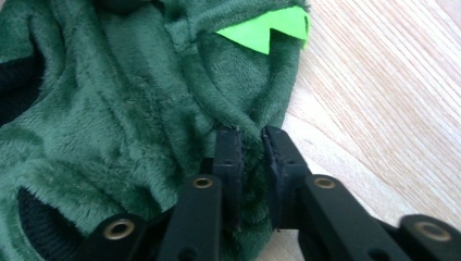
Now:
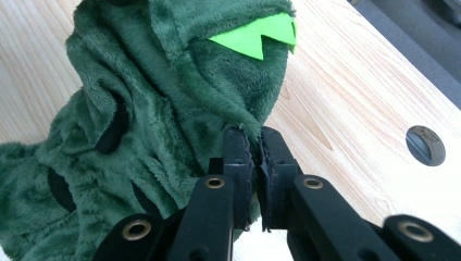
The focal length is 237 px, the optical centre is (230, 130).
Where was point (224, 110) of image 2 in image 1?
moved
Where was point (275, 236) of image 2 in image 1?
[460, 140]
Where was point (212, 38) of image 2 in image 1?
moved
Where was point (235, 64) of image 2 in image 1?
moved
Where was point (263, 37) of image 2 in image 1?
moved
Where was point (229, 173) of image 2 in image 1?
on the gripper
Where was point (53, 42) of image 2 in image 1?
out of view
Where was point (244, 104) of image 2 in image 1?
moved
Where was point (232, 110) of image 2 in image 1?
moved
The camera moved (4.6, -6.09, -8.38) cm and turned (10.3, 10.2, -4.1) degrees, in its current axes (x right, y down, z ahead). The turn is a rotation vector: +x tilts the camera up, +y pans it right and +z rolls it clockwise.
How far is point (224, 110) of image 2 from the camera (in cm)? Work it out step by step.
Same point in image 1: it moved, so can't triangulate
Depth by eye ≈ 9.2 cm
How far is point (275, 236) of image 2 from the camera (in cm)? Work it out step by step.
Same point in image 1: (460, 140)
Lens distortion: small
With the camera's turn undone = (460, 140) rotated by (-10.3, -10.2, 4.1) degrees = (392, 193)
Parallax in x = 392 - 275 = 117 px
Pixels from centre = 392 - 230 = 162 px
Depth = (focal length * move right - pixels from centre * move ahead) / parallax = (237 * 4.6 - 162 * (-8.38)) / 117 = (1090.2 - (-1357.56)) / 117 = 2447.76 / 117 = 20.9 cm
